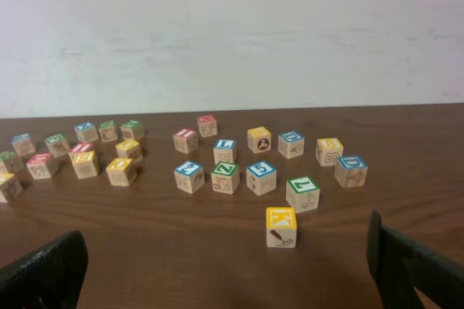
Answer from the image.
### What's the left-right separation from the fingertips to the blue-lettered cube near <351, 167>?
165 millimeters right

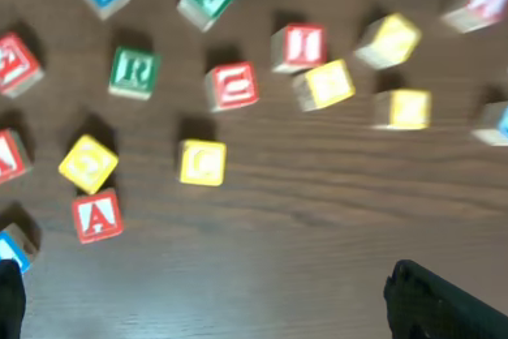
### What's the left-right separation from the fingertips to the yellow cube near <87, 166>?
78 millimeters left

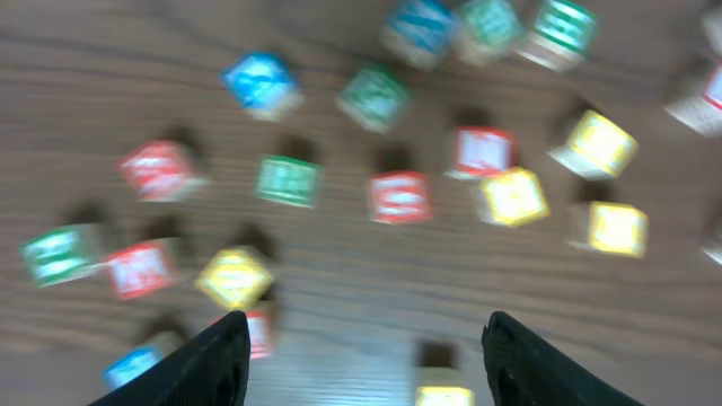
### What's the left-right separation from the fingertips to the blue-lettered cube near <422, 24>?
39 millimeters right

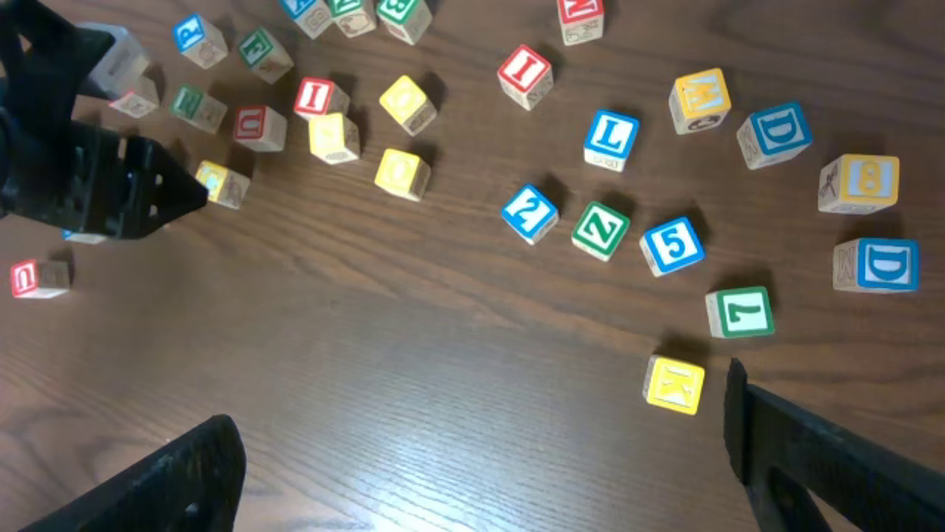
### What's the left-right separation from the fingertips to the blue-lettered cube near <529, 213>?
42 millimeters right

